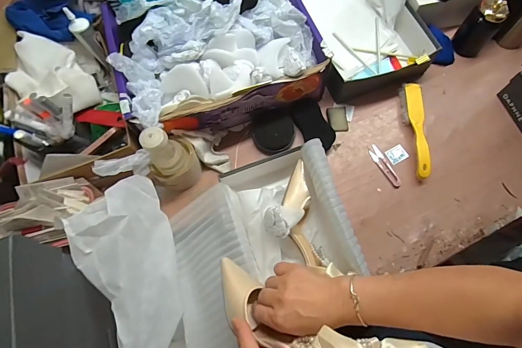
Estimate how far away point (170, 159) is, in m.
0.567
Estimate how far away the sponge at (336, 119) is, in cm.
75.8
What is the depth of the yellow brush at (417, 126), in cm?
74.1
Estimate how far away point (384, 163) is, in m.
0.717
